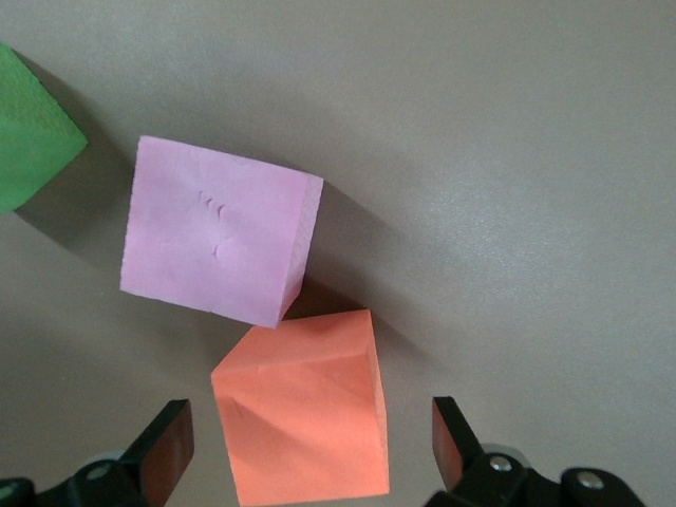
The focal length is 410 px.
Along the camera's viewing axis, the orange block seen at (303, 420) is 15.8 centimeters out.
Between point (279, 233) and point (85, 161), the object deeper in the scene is point (85, 161).
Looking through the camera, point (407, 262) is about 20.6 centimeters away.
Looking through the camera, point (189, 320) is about 21.8 centimeters away.
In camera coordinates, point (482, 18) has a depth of 18.7 centimeters.
